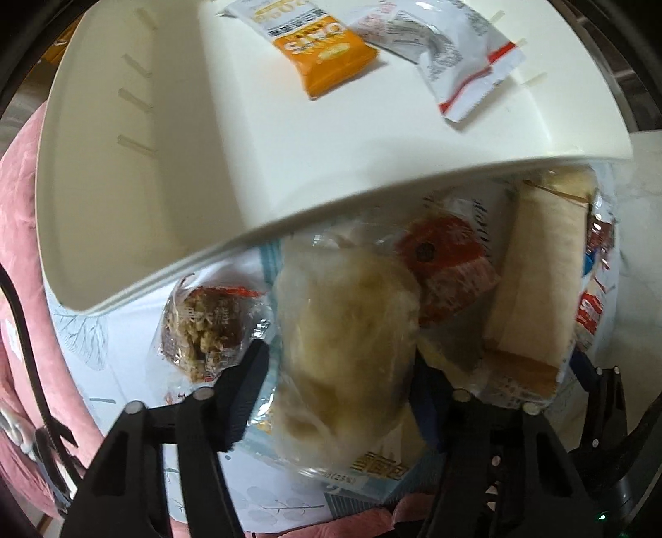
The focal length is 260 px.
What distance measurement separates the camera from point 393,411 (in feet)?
0.29

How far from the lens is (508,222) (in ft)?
0.47

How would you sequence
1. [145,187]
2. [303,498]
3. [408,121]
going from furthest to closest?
[303,498] > [408,121] > [145,187]

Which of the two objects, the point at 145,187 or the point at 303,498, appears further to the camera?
the point at 303,498

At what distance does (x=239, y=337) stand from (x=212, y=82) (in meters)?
0.16

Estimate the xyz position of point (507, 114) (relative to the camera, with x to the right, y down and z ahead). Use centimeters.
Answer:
(13.6, -12.7, 12.8)

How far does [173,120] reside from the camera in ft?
0.37

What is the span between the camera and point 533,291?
11.3cm

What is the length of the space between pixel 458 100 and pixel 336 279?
0.13m

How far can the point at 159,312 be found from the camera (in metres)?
0.13

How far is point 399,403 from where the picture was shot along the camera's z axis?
90 millimetres

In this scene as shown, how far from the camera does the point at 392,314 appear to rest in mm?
88

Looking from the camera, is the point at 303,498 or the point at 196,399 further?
the point at 303,498

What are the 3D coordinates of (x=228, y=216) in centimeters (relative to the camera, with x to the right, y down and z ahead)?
(-5.4, -3.4, 12.6)

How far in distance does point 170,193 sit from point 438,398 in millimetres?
162

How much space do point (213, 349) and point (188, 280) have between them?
0.138 feet

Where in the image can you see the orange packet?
(327, 54)

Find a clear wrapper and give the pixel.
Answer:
(344, 339)

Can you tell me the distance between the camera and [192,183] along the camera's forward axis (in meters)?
0.12
